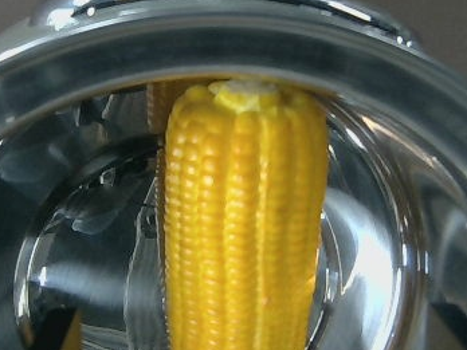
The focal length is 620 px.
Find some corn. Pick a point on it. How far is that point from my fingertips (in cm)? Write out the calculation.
Where the fingertips would meet: pixel (248, 325), depth ≈ 16.0 cm
Corn: pixel (246, 157), depth ≈ 18.7 cm
Ahead = object depth − fingertip depth = 18.7 − 16.0 = 2.7 cm
Right of the fingertips ≈ 0.1 cm
Down from the fingertips ≈ -4.1 cm
Total distance = √(ahead² + right² + down²) = √(2.7² + 0.1² + (-4.1)²) = 4.9 cm
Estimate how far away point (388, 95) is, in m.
0.167
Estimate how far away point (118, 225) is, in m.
0.257
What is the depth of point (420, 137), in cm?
17.7
